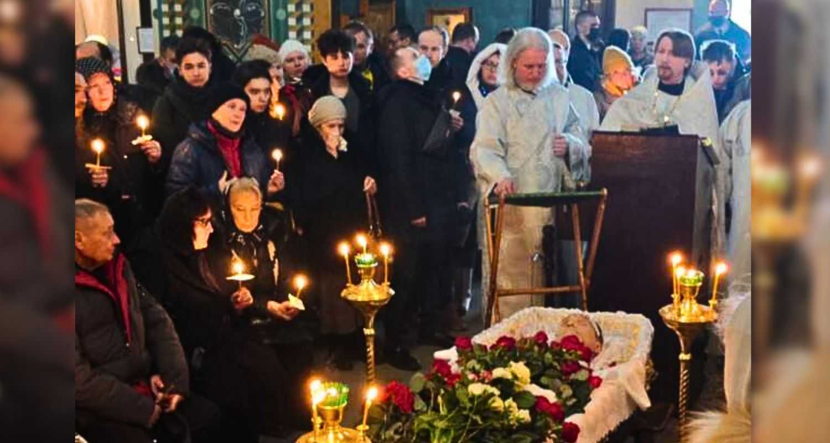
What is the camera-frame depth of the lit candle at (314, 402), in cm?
193.0
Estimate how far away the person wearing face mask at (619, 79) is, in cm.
399.6
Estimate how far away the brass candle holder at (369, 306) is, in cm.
276.8
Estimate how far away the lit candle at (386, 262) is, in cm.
292.2
